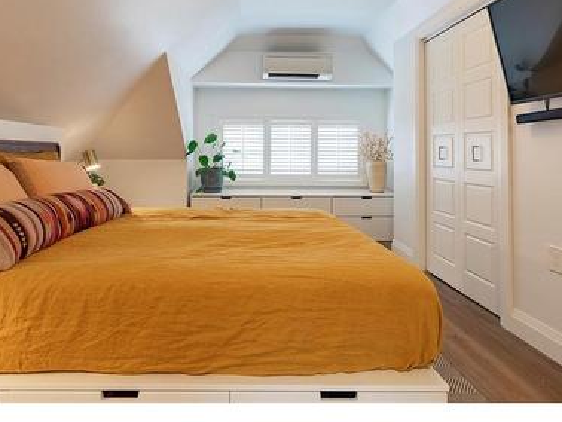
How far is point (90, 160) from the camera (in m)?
3.65
